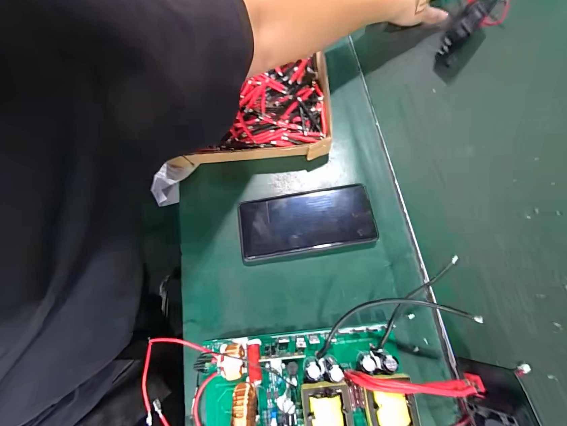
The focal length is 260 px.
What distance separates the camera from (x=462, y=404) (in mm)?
263

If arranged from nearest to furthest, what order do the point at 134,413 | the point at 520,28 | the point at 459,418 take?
1. the point at 459,418
2. the point at 134,413
3. the point at 520,28

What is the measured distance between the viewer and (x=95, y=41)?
147mm

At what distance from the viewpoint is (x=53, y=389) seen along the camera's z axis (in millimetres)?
289

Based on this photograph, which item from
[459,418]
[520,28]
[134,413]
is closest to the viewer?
[459,418]

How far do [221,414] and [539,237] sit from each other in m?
0.430

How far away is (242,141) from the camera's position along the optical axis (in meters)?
0.355

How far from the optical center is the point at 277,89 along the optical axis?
0.375 m

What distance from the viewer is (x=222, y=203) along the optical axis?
339 millimetres

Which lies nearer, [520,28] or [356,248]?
[356,248]

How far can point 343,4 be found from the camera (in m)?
0.306

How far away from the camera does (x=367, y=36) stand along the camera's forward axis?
45.3 centimetres

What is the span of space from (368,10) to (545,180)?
1.063ft

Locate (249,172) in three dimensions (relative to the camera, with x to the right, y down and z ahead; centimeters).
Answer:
(-4.7, -5.6, 35.7)

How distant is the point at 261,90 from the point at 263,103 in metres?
0.017

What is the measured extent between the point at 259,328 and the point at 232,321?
0.033 metres

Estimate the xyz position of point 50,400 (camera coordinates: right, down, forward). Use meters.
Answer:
(-0.267, 0.215, 0.297)

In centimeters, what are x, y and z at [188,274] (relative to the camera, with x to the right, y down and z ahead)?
(-11.7, 7.6, 31.9)

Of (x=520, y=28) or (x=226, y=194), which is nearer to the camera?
(x=226, y=194)

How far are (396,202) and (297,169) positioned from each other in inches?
5.40

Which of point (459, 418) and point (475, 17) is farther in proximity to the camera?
point (475, 17)

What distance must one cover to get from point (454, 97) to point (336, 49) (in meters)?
0.198

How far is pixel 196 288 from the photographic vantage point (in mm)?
314
